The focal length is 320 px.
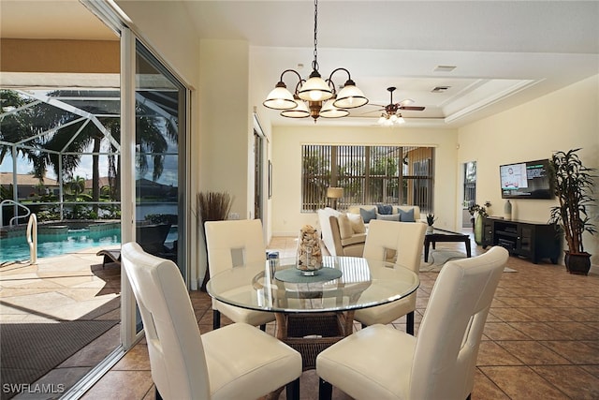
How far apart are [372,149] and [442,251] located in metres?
3.72

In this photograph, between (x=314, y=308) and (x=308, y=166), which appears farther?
(x=308, y=166)

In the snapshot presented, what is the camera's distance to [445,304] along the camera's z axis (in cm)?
109

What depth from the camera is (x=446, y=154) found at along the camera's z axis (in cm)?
882

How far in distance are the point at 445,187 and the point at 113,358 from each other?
28.5 ft

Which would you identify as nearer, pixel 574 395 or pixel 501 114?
pixel 574 395

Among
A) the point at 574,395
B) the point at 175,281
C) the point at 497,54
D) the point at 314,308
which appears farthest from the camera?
the point at 497,54

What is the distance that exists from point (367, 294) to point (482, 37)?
12.1ft

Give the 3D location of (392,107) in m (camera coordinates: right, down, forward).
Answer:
(1.75, -1.74, 5.96)

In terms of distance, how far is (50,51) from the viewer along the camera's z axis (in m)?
3.01

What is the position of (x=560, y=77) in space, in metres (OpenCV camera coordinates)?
(4.09, -1.92, 4.98)

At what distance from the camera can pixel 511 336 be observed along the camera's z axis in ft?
8.81

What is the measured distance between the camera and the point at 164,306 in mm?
1083

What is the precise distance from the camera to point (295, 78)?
5484 millimetres

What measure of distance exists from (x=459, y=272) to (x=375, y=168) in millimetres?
8184

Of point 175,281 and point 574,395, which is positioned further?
point 574,395

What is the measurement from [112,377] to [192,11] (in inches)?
131

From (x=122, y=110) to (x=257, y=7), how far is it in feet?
5.83

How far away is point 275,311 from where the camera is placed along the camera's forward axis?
146cm

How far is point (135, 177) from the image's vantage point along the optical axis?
247 cm

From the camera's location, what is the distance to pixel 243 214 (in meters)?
3.98

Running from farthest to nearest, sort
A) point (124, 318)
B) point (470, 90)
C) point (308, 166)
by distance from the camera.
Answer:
point (308, 166) > point (470, 90) > point (124, 318)

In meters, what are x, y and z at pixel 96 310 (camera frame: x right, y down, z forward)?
(-1.93, 1.05, 3.02)
